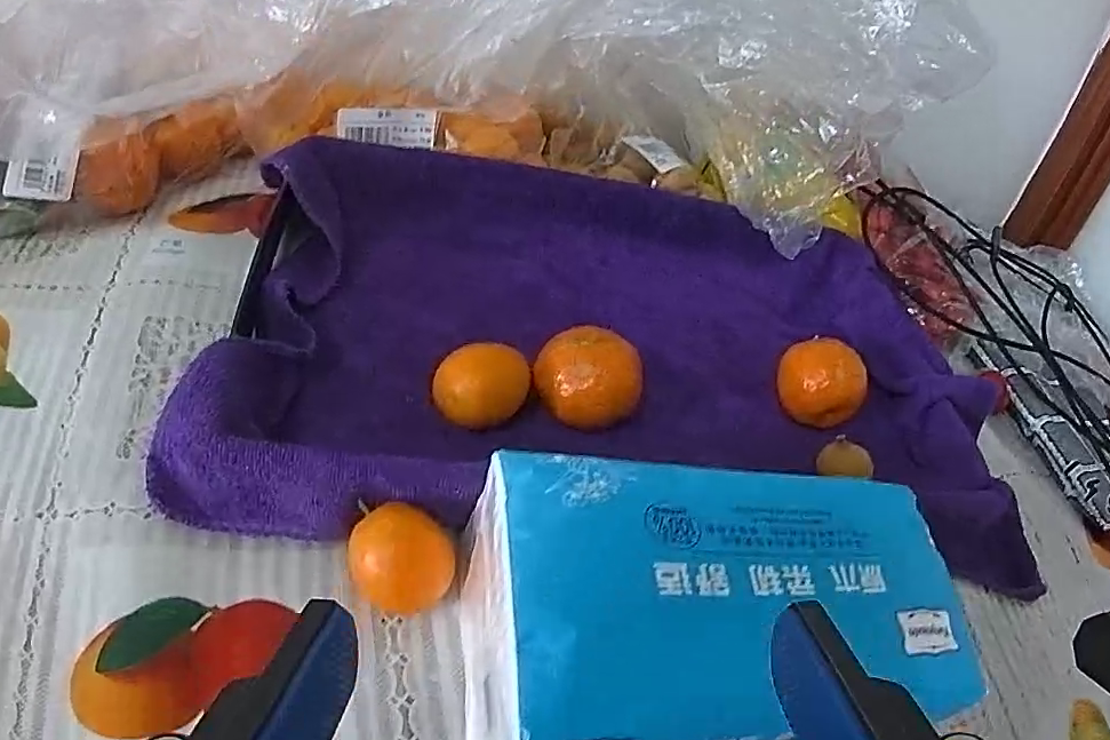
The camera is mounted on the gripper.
Do you know how wide the loose mandarin is? Measure in centimetres. -> 3.4
what is distance of the loose mandarin to the camera
Measure in centimetres. -> 20.0
What distance is there between the small dull-yellow fruit at (845,459) and the blue tissue pack at (717,619)? Measure in centimetres. -> 14.7
Need depth of the small dull-yellow fruit from the camera. Measure in centimetres. -> 29.0
i need the depth for the purple towel
Measure in centimetres. -> 34.9
